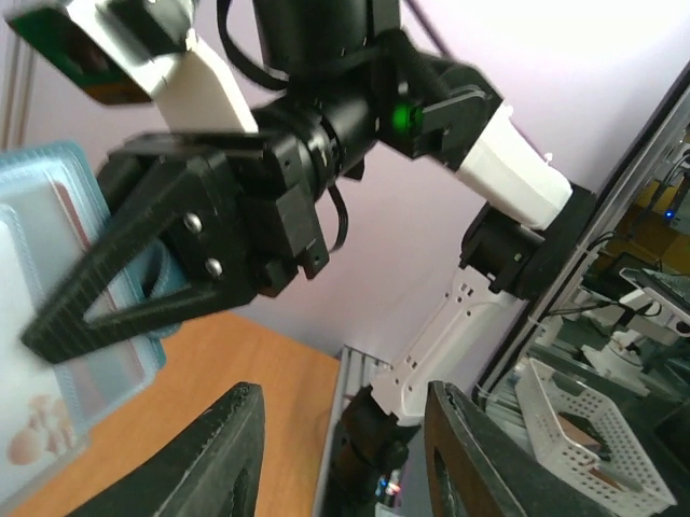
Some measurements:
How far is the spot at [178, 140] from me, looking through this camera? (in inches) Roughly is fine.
The depth is 7 inches.
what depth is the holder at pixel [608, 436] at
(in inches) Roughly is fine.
Looks like 35 inches.
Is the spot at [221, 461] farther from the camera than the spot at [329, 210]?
no
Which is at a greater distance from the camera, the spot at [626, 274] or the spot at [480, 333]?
It would be the spot at [626, 274].
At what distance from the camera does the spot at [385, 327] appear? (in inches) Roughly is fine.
Its depth is about 33 inches.
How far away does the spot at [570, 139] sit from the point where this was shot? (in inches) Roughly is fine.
27 inches, roughly.
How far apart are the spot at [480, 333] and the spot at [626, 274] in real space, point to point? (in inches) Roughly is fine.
About 13 inches, straight-line.
